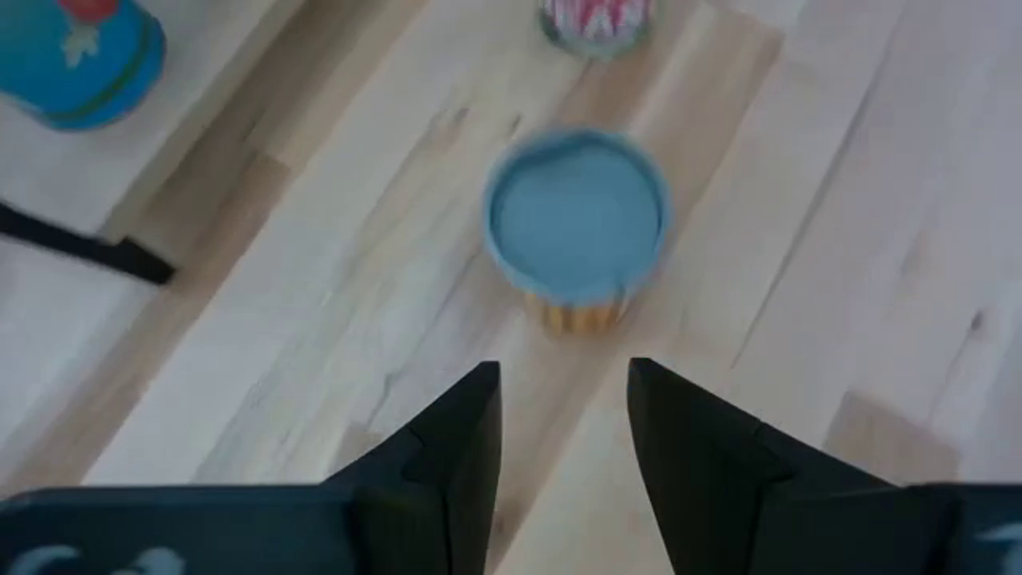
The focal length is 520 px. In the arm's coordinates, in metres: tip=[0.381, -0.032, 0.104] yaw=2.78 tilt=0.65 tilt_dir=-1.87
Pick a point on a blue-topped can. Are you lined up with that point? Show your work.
Blue-topped can: pixel (83, 47)
Spot straight below the gripper: (555, 416)
Error right in the image ≈ -0.174 m
Error up in the image ≈ 0.132 m
Image right, in the arm's axes = (cos(yaw), sin(yaw)) = (cos(2.78), sin(2.78)) = (-0.935, 0.354)
Image up, in the arm's axes = (-sin(yaw), cos(yaw)) = (-0.354, -0.935)
Move = error right * image right + error up * image up = -0.174 * (-0.935, 0.354) + 0.132 * (-0.354, -0.935) = (0.116, -0.185) m
New position = tip + move = (0.381, -0.032) + (0.116, -0.185) = (0.497, -0.217) m
Length of the move = sqrt(0.116^2 + (-0.185)^2) = 0.218 m
Lined up (within 0.02 m)? 0.218 >= 0.02, so no
